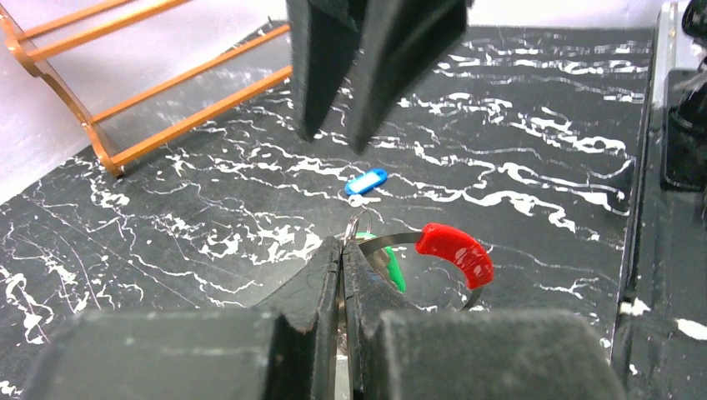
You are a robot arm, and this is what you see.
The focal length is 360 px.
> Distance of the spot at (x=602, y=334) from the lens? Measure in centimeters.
23.9 cm
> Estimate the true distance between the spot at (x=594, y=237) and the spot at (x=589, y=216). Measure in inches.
0.9 in
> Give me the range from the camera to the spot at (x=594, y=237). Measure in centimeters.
28.9 cm
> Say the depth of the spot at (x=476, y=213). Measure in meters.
0.329 m
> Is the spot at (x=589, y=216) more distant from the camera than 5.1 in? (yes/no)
yes
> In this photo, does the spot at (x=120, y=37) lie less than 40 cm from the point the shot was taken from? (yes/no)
no
